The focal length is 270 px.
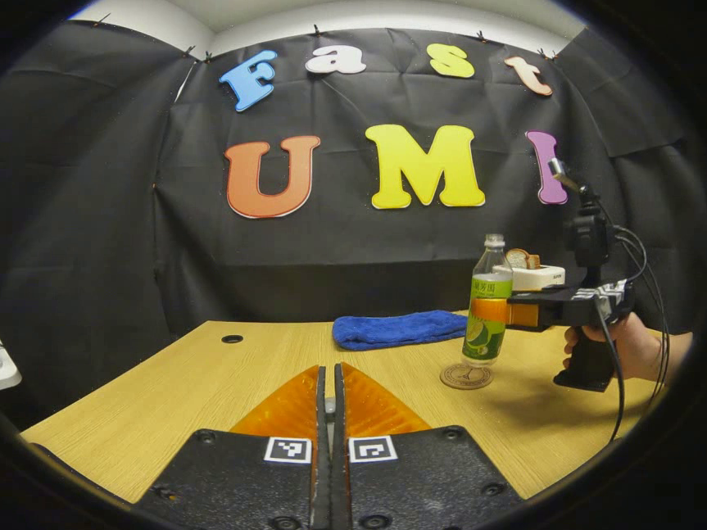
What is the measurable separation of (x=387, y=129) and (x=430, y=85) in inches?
11.40

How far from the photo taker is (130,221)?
0.591 metres

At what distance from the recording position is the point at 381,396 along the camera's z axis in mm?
109

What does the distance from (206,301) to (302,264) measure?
0.357 metres

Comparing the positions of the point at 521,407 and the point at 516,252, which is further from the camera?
the point at 516,252

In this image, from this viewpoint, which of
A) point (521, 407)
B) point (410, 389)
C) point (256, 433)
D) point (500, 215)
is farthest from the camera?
point (500, 215)

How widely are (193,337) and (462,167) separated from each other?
903 mm

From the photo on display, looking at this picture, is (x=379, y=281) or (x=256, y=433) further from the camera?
(x=379, y=281)

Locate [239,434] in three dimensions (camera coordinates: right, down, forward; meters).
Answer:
(-0.037, 0.068, 0.066)

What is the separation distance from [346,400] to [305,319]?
63.6cm

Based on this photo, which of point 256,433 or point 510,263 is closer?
point 256,433

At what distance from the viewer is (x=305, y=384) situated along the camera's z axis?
0.121 m

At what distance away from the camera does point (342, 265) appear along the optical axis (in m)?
0.698

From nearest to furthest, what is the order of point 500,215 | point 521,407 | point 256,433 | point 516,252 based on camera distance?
point 256,433
point 521,407
point 516,252
point 500,215

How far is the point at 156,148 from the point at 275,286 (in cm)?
72.4

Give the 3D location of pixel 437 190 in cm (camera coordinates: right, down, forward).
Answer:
(24.2, -23.6, 68.5)

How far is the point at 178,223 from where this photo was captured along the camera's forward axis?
69.6 cm

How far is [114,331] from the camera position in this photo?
0.514 meters

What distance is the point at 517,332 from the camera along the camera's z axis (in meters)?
0.501

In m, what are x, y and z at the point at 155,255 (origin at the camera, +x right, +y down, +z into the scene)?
(-0.651, -0.033, 0.682)

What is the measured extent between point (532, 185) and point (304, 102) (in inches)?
31.32

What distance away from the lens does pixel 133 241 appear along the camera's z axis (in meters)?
0.606

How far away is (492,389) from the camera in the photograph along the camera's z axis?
11.96 inches
